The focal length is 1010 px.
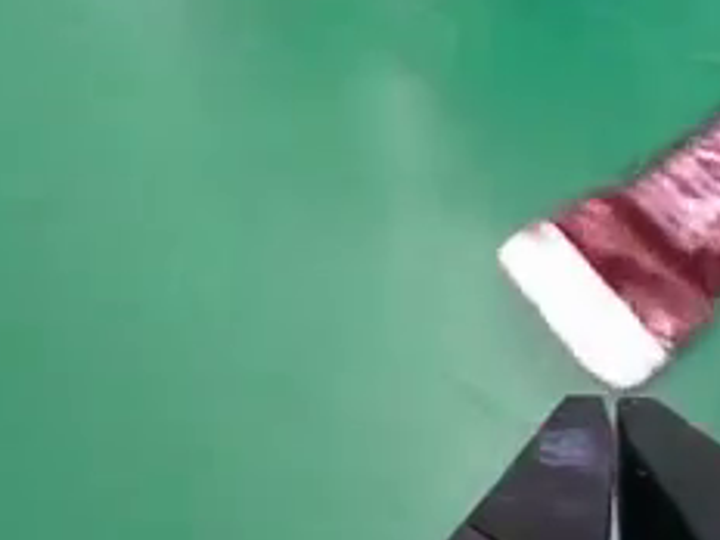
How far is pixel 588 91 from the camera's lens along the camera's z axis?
0.188 m

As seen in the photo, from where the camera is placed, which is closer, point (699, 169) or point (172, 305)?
point (699, 169)

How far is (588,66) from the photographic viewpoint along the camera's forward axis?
0.623 ft

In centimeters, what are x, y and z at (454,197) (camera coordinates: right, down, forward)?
(1.8, -1.4, 19.1)

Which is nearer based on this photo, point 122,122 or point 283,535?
point 283,535

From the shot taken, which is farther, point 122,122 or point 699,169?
point 122,122

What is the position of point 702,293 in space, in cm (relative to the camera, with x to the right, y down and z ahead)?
(5.9, 0.4, 16.7)

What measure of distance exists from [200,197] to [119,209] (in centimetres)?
1.8

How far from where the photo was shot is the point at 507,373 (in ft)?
0.580

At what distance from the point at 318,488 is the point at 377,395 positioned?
0.019 meters

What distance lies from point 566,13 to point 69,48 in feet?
0.364

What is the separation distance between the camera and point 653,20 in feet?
0.617

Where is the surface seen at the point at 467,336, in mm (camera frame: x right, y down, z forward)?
(20, 12, 182)

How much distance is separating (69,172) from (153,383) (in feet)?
0.173

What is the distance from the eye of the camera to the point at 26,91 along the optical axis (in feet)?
0.779

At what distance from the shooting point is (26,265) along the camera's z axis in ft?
0.728

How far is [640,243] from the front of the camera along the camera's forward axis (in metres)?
0.174

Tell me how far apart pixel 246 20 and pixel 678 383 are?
120 mm

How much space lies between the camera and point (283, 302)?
19.8 centimetres

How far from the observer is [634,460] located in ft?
0.285

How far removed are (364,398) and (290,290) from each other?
27mm
